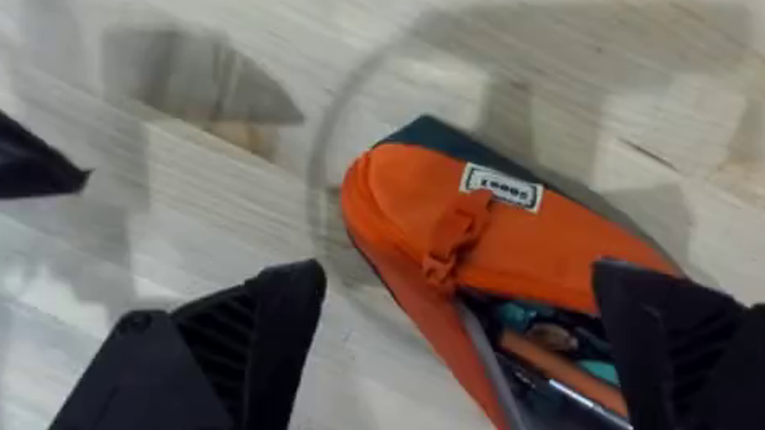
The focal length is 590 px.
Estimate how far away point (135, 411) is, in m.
0.117
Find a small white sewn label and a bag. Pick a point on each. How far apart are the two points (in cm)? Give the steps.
Small white sewn label: at (516, 192), depth ≈ 26.8 cm
Bag: at (483, 242), depth ≈ 23.1 cm
Offset across the image ≈ 2.8 cm
Depth offset = 26.8 - 23.1 = 3.7 cm
Total distance = sqrt(offset across the image^2 + depth offset^2) = sqrt(2.8^2 + 3.7^2) = 4.6 cm
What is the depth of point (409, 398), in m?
0.342
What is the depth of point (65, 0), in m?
0.296
